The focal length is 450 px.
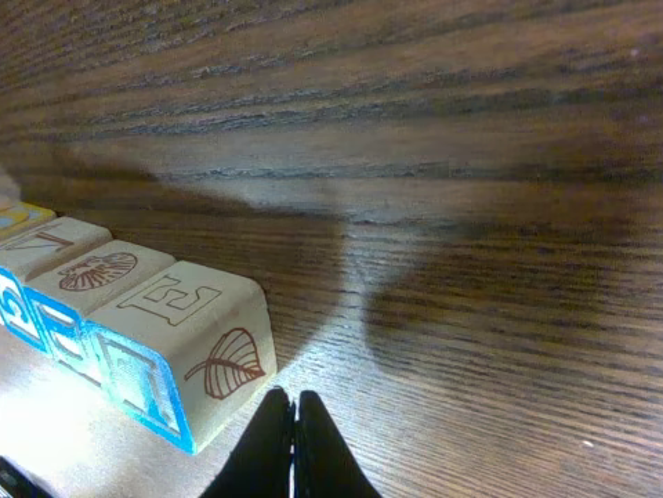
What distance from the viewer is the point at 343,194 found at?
0.282ft

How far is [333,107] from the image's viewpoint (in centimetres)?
7.9

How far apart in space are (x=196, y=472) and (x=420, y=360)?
0.14 m

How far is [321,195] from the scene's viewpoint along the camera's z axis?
8.9cm

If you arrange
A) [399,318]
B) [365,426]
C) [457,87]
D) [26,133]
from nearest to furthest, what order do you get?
[457,87] < [399,318] < [365,426] < [26,133]

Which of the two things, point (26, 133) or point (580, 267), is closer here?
point (580, 267)

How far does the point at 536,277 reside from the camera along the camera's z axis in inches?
2.90

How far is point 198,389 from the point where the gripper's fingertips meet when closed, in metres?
0.02

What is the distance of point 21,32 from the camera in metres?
0.12

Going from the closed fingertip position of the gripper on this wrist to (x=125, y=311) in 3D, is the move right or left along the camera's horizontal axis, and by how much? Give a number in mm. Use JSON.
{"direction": "left", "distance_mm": 39}

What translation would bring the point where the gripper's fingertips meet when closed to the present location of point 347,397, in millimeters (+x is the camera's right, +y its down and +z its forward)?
(13, 2, 16)

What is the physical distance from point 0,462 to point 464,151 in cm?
63.7

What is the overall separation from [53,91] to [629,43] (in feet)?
0.45

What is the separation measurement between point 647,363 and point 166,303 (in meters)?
0.09

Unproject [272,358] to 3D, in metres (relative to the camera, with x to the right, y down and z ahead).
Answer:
(-0.016, 0.029, 0.117)

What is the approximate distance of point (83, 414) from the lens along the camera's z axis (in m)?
0.24

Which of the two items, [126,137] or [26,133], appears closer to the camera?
[126,137]

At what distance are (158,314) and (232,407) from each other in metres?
0.03

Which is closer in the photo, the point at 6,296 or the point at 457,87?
the point at 457,87

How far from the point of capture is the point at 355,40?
0.07 metres

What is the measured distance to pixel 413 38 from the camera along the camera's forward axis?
0.222 ft

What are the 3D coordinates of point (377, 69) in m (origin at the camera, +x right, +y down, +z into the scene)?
(0.007, -0.029, 0.073)

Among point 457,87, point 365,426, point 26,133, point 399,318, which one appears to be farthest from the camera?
point 26,133

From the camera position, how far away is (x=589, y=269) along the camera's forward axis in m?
0.07

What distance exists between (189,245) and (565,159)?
89mm

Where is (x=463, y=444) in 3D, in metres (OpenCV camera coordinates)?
(0.028, 0.041, 0.097)

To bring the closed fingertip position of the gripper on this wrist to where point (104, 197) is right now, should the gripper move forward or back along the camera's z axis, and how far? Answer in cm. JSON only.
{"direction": "forward", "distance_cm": 3.7}
